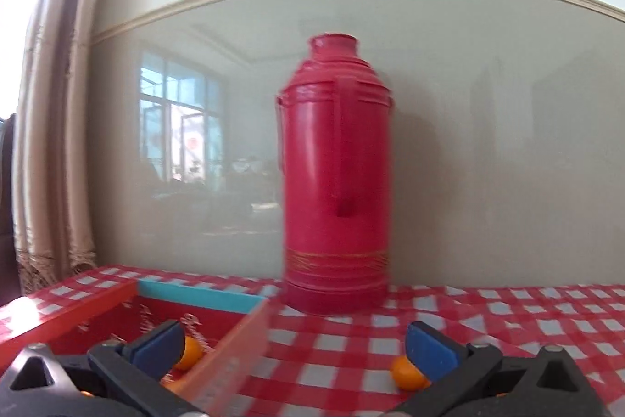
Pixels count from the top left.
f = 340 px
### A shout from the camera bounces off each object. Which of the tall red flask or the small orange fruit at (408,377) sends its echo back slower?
The tall red flask.

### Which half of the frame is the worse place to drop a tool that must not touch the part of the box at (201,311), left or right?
Left.

